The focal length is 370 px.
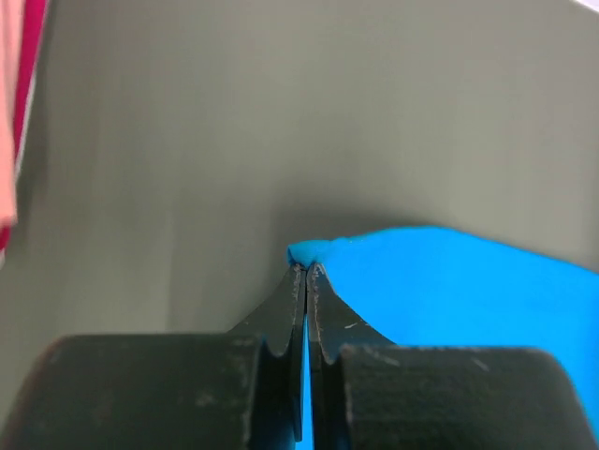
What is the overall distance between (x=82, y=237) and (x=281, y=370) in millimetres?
194

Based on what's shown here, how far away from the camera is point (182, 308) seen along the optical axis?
0.218 metres

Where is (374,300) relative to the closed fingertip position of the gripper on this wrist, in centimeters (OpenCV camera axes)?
(4.6, 3.0, 9.4)

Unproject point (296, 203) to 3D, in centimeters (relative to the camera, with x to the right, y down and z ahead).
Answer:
(-0.5, -1.4, 24.3)

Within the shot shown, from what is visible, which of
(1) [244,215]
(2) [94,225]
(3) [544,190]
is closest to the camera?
(2) [94,225]

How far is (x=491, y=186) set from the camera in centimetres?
30.4

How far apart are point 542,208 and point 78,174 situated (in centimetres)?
36.2

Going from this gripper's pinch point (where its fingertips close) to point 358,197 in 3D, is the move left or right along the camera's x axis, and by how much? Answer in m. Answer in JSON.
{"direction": "right", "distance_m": 0.038}

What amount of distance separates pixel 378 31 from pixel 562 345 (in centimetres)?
31.0

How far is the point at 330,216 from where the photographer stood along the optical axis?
25.2 cm

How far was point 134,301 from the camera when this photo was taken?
20.8 centimetres

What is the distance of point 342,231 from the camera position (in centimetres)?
25.5

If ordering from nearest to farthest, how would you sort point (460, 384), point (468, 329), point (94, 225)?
point (460, 384)
point (94, 225)
point (468, 329)

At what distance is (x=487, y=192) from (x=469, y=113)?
0.066 metres

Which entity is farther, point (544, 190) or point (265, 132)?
point (544, 190)

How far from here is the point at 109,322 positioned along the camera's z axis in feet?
0.668

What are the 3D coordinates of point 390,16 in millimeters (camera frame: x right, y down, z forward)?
(64, -154, 268)

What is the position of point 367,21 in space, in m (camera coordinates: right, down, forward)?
(0.045, -0.147, 0.261)

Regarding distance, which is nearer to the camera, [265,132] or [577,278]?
[265,132]

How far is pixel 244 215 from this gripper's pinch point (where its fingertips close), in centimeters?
9.4

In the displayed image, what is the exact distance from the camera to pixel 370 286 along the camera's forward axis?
0.240 metres

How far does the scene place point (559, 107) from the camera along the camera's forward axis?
33.4cm

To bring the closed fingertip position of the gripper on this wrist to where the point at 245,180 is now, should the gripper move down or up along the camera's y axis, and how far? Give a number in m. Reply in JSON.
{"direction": "up", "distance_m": 0.048}

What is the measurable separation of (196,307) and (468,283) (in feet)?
0.646

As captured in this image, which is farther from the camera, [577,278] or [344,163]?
[577,278]

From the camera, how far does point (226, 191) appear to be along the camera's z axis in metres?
0.226
